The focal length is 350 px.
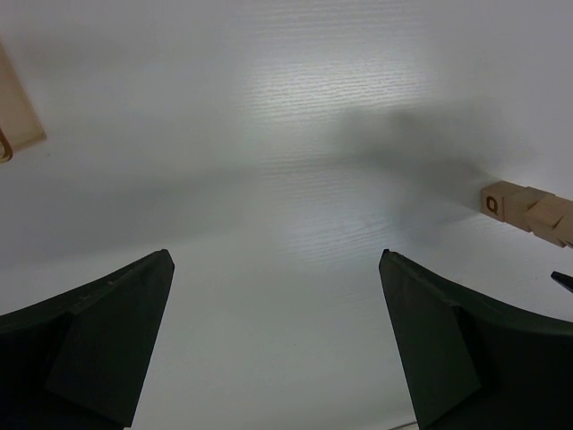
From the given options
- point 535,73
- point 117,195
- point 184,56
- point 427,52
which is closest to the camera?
point 184,56

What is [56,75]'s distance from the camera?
0.804 feet

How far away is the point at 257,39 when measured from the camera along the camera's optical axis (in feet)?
0.881

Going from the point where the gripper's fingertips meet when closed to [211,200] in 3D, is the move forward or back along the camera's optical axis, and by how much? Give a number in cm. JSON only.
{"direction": "forward", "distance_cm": 15.3}

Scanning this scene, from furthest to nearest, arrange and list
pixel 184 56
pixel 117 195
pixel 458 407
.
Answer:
pixel 117 195, pixel 184 56, pixel 458 407

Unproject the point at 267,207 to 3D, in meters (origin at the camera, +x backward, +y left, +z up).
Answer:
(-0.317, 0.020, 0.007)

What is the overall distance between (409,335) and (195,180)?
0.224 m

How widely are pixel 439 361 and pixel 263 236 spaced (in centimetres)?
24.0

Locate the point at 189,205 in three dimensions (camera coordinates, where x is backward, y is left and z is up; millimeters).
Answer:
(-299, 86, 8)

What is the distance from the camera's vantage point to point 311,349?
38.4 centimetres

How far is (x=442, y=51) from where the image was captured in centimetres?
30.7

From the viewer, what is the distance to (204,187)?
0.974 feet

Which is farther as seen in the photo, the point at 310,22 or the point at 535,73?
the point at 535,73

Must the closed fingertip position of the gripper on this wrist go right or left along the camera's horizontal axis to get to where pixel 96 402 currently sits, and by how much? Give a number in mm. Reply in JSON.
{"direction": "left", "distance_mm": 45}

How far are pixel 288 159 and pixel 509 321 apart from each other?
0.249 meters

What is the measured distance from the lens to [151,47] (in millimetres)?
253

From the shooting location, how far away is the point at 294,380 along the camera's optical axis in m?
0.393

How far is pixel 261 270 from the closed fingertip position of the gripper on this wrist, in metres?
0.192

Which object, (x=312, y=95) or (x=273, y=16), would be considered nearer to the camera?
(x=273, y=16)

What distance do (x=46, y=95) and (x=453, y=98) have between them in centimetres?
33.6

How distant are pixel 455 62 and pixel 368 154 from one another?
0.113 meters

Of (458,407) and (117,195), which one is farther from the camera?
(117,195)

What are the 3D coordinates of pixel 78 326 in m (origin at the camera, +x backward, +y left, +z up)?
(-0.085, 0.052, -0.027)

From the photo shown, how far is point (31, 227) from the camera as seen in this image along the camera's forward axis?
27.4 cm

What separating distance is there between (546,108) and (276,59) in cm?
28.4

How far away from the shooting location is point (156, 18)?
24.8cm

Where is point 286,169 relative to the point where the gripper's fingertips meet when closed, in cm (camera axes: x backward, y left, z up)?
(-16.0, -0.4, 5.9)
